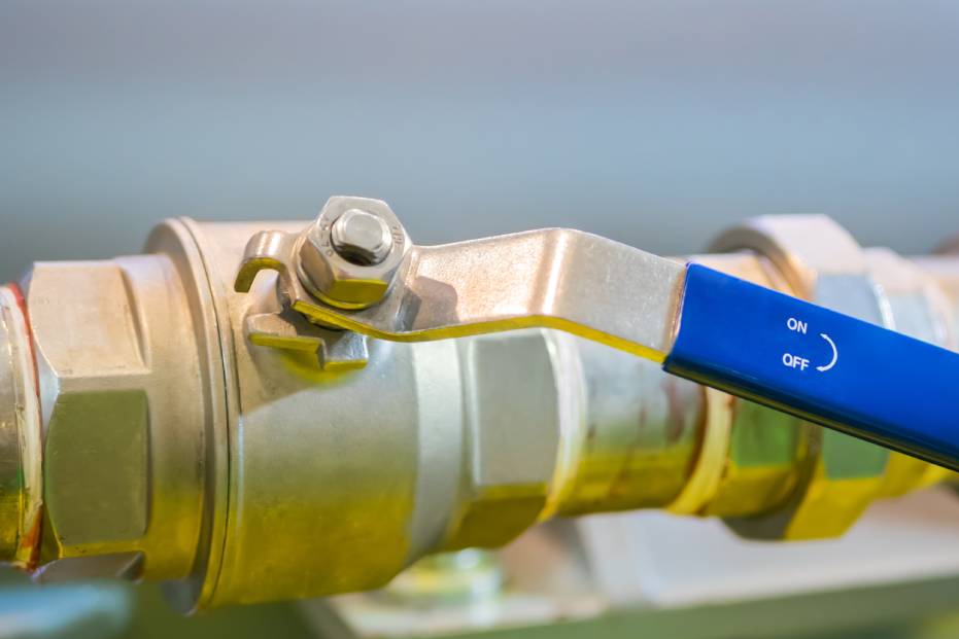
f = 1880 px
Input: Compute the real length of the hex nut at (89,412).
1: 5 cm
2: 16 cm
3: 9 cm
4: 28 cm
Output: 1
Input: Determine the distance from the hex nut at (89,412) to the blue lever handle at (897,391).
1: 28 cm
2: 14 cm
3: 54 cm
4: 108 cm
Output: 2
